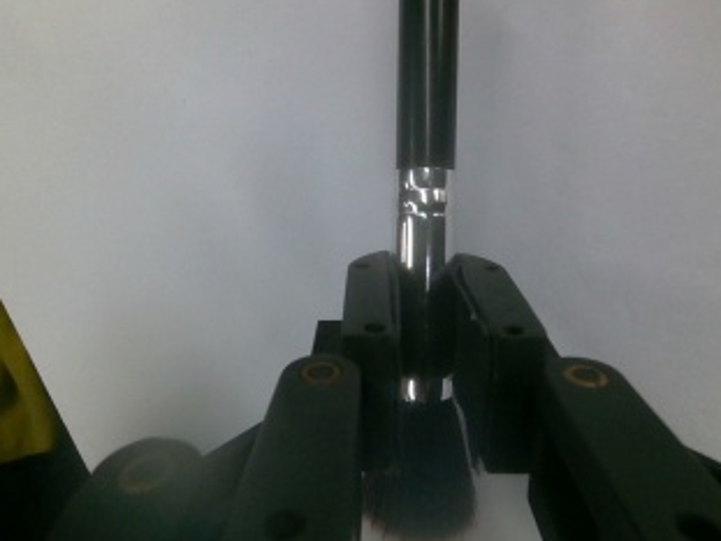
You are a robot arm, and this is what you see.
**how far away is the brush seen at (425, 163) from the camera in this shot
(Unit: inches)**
The camera is 3.3 in from the brush seen at (425, 163).

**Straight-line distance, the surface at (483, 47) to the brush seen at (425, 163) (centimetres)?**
Around 6.6 cm, point to point.

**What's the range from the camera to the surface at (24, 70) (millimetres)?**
Around 176 mm.

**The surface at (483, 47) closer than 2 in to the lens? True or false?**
false

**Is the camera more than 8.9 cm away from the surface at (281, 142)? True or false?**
true

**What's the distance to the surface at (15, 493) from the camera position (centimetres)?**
About 22.7 cm.

